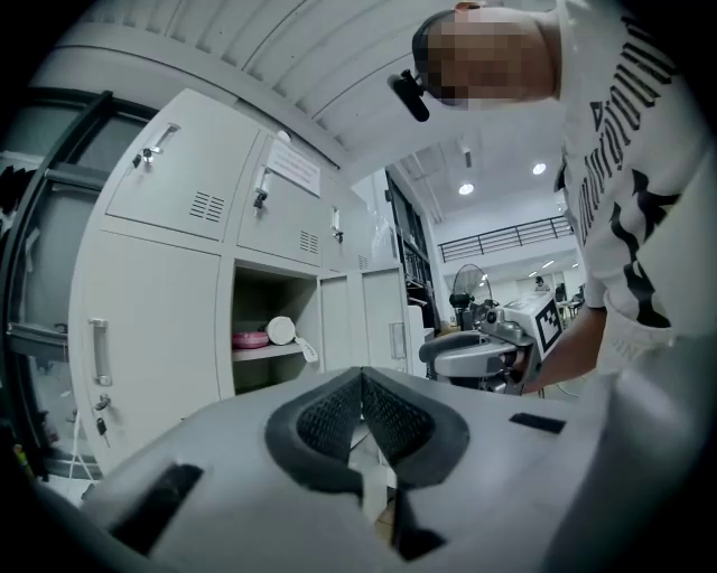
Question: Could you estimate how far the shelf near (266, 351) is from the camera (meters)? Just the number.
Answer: 0.384

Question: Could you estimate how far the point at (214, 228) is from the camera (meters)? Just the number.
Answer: 0.280

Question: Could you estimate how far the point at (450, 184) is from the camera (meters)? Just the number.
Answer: 4.704

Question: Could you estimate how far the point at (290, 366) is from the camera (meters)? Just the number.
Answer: 0.575

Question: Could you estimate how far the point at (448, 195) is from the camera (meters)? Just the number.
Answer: 5.275

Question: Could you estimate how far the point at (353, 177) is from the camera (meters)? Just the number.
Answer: 1.632

